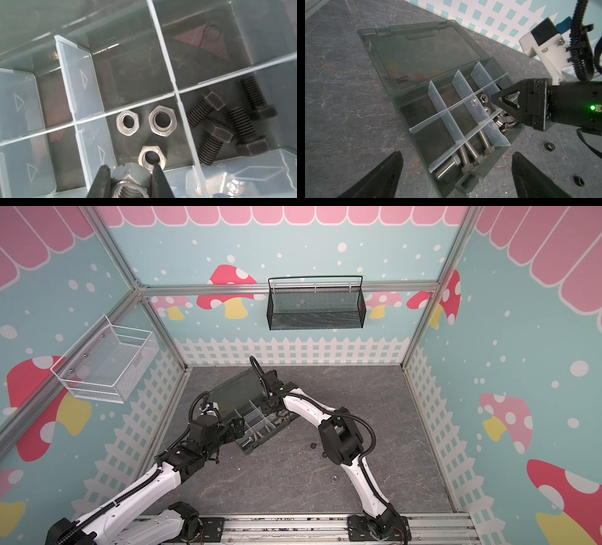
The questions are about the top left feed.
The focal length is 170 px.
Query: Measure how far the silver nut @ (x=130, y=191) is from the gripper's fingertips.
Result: 0.7 centimeters
